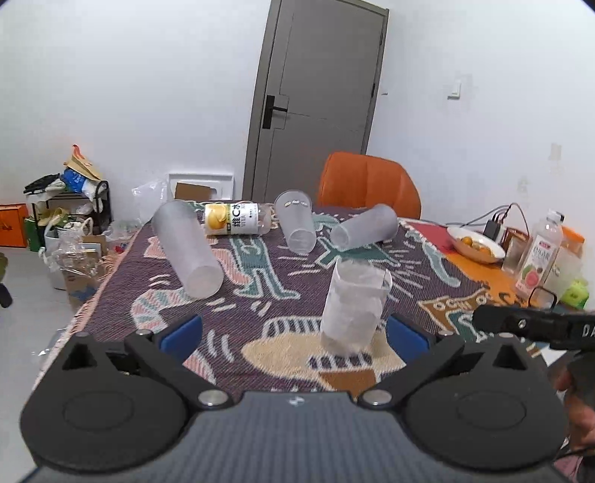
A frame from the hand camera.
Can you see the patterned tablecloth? yes
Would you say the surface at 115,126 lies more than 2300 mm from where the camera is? no
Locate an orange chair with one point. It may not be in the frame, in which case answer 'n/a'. 368,186
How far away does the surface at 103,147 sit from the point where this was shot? 1513 mm
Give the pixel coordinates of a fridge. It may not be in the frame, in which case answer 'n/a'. n/a
